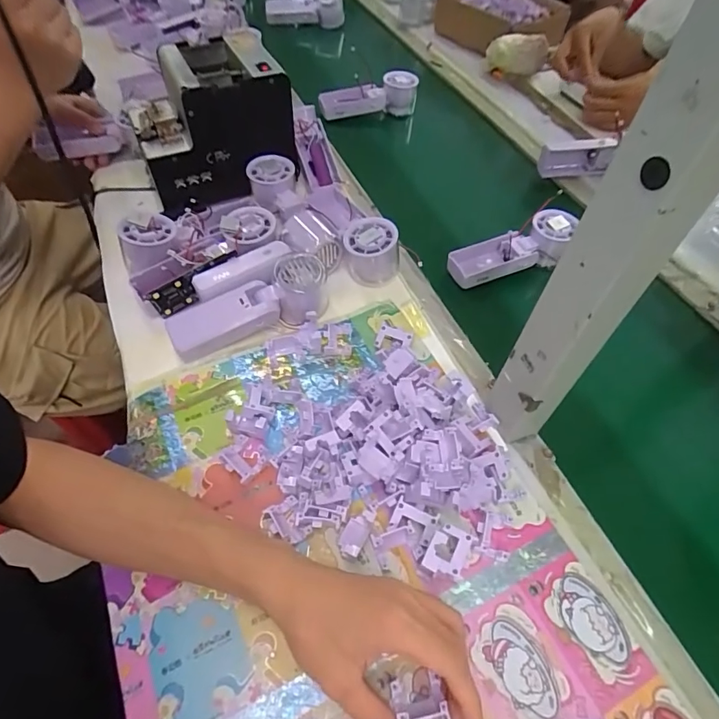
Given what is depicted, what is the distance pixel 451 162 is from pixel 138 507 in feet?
2.30

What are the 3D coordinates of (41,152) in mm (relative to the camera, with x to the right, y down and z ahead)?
(-433, -282, 633)

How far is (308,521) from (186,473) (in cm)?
11.7

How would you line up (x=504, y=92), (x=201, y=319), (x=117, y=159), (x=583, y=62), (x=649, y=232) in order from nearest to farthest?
(x=649, y=232) → (x=201, y=319) → (x=117, y=159) → (x=583, y=62) → (x=504, y=92)

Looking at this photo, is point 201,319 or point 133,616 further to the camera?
point 201,319

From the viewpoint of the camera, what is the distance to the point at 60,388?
0.73 m

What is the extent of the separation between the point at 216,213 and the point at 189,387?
0.773ft

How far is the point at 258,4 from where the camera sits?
4.001ft

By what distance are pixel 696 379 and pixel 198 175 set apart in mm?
667

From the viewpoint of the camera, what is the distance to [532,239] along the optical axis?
0.58 m

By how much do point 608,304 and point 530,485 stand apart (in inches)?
7.24

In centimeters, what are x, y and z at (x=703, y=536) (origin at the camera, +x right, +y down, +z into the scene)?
(42.7, 22.0, 57.6)

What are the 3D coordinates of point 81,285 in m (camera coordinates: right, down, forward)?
(-0.489, -0.130, 0.819)

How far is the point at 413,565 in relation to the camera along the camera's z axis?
361 mm

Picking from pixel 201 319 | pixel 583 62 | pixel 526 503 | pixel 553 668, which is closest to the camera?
pixel 553 668

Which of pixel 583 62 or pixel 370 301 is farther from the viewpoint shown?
pixel 583 62

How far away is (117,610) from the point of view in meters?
0.35

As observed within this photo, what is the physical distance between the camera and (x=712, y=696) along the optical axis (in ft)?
1.06

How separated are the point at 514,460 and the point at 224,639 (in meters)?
0.27

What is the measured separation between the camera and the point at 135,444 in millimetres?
419

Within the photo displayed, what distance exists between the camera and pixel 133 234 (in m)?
0.49

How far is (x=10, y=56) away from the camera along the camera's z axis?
1.553 feet
